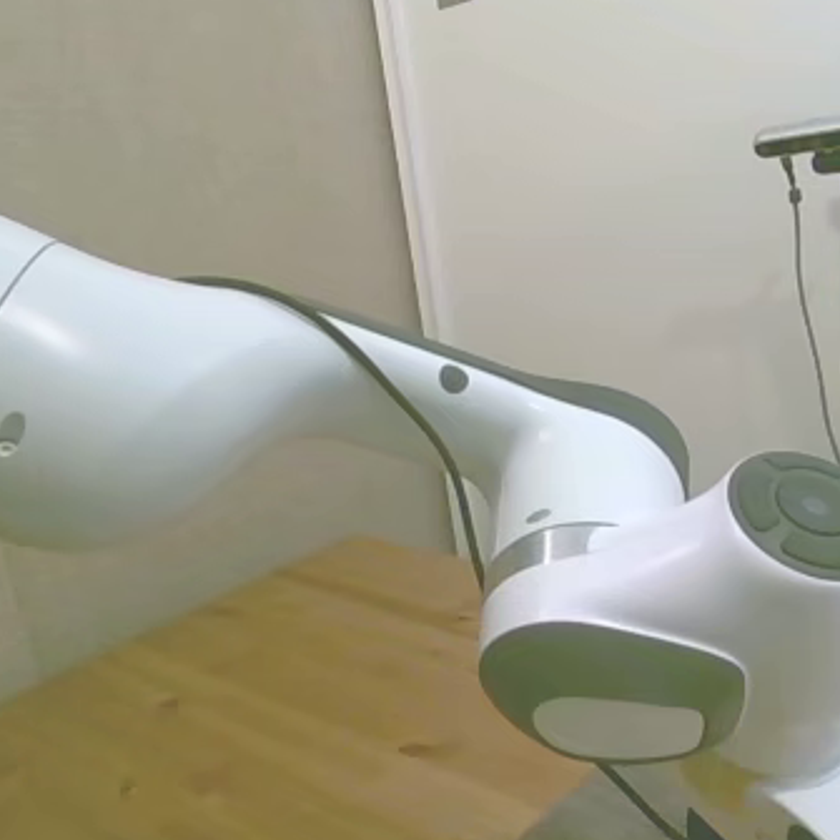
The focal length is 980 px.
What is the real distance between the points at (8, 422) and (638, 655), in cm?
24.0
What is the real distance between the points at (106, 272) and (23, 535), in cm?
9.7
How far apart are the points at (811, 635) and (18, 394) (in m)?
0.294
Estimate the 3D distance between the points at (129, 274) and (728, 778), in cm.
34.1
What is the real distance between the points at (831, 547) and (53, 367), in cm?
28.0
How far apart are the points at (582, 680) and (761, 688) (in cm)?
7.6
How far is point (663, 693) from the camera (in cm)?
38.2
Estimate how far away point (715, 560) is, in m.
0.377
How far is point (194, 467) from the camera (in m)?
0.350
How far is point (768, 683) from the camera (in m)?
0.397
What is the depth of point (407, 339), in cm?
45.3
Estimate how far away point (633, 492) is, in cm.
43.7
